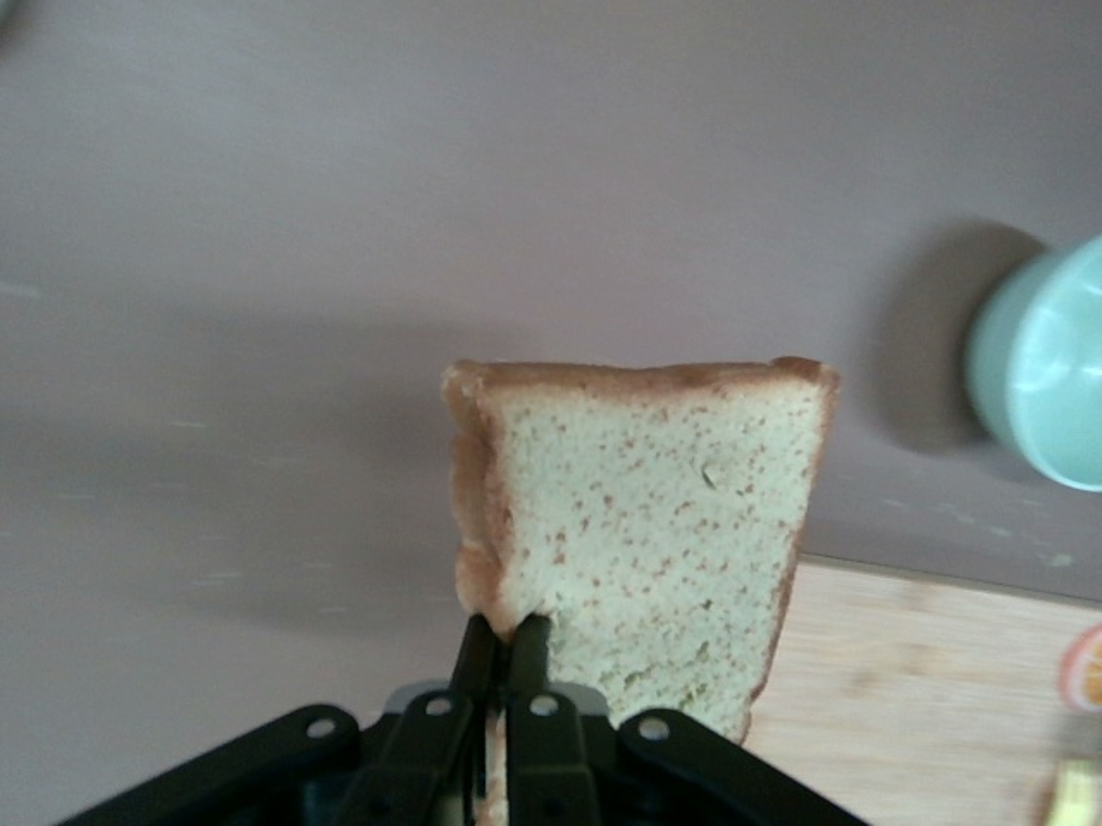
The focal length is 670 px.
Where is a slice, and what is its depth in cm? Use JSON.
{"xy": [629, 503], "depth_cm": 15.1}
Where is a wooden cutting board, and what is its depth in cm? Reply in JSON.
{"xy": [908, 704], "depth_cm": 36.9}
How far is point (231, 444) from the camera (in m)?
0.292
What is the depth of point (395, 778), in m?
0.092
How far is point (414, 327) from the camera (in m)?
0.294
